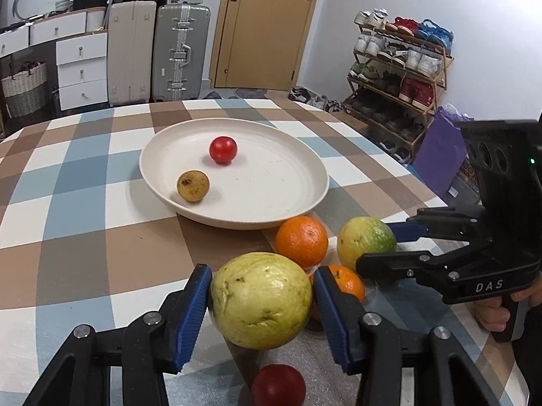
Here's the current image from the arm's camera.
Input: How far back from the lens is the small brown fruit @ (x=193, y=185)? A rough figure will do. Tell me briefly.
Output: 25 centimetres, roughly.
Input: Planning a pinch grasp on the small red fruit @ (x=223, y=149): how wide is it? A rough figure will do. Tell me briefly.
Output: That'd be about 4 centimetres.
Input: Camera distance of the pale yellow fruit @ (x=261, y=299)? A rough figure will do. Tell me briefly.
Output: About 10 centimetres.
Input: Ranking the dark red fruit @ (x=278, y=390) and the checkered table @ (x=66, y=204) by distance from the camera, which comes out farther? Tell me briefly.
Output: The checkered table is farther.
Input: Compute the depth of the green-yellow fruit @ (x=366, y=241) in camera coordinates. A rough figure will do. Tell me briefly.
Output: About 20 centimetres.
